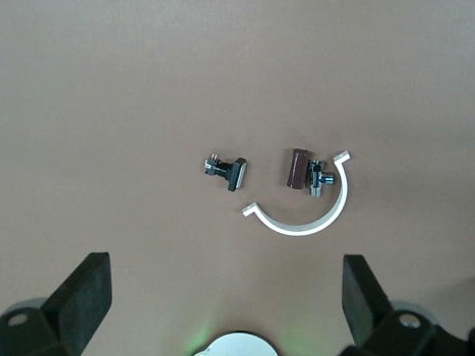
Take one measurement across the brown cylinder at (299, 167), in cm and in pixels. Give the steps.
Physical size ~ 6.4 cm
Opposite edges: (295, 189), (303, 150)
Size in pixels = sqrt((303 - 295)**2 + (189 - 150)**2) = 40 px
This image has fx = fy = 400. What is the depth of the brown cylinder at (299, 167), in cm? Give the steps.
Depth = focal length * physical size / size in pixels = 400 * 6.4 / 40 = 64.0 cm
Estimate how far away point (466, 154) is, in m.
0.633
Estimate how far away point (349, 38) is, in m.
0.614
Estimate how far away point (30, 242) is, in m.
0.717
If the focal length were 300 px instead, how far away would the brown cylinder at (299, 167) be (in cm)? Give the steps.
Depth = focal length * physical size / size in pixels = 300 * 6.4 / 40 = 48.0 cm
